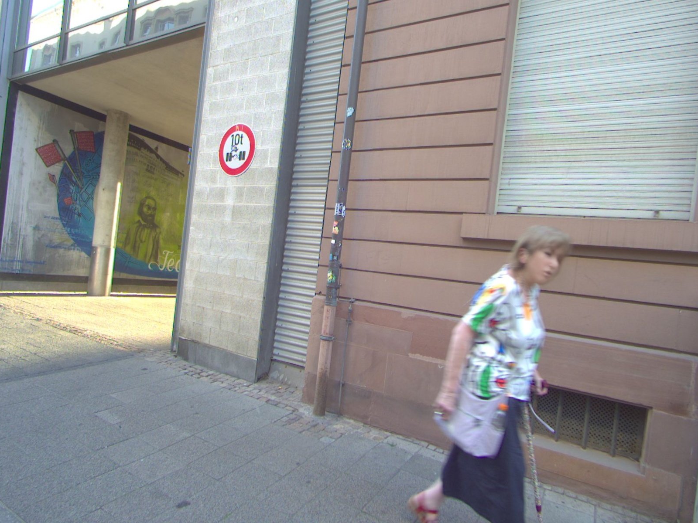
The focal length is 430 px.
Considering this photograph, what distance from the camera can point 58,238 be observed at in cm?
966

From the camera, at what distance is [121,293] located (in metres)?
11.1

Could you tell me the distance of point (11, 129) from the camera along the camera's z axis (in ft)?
28.5

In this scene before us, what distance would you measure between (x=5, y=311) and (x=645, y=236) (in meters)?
8.74

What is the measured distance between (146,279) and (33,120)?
14.6ft

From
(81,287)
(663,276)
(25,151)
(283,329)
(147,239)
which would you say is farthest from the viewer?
(147,239)

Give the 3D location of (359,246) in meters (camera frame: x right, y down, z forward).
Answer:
(0.09, -0.13, 3.99)

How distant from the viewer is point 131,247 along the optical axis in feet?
36.8

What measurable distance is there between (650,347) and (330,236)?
265 cm

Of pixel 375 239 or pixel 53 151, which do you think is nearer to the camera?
pixel 375 239

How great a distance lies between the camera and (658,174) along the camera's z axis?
3134 mm

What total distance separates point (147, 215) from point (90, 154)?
2024mm

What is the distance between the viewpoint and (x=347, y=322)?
3968mm

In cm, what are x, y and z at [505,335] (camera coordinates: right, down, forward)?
(73, 33, 202)

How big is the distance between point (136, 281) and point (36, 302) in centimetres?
339

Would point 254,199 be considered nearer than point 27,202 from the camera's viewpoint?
Yes

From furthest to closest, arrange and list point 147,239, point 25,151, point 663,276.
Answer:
point 147,239 > point 25,151 > point 663,276

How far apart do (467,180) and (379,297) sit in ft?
3.98

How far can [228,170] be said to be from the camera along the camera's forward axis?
16.1 feet

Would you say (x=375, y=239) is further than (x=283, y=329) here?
No

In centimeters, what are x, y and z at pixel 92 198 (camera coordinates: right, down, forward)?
(-621, -147, 1026)

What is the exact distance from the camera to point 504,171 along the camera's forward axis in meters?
3.65

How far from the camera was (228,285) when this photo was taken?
4.84 metres
